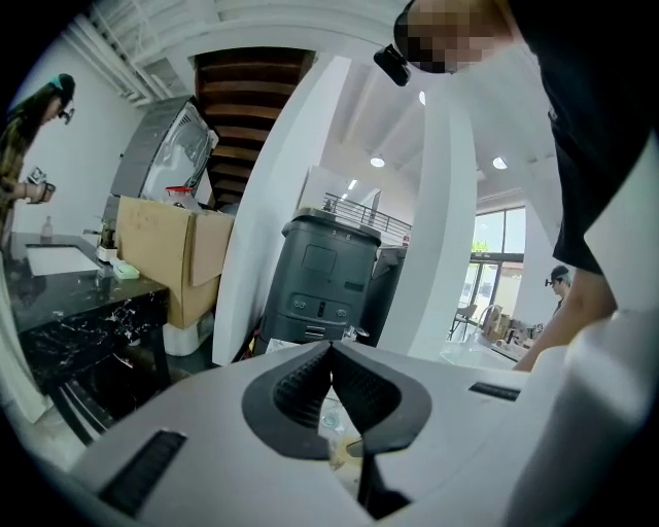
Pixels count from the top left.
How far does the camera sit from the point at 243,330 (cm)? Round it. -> 84
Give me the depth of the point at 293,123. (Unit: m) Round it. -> 0.62
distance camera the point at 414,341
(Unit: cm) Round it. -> 54
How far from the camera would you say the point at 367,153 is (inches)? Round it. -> 173
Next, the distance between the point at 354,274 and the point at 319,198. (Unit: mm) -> 1313
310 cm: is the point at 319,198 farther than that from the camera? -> No.
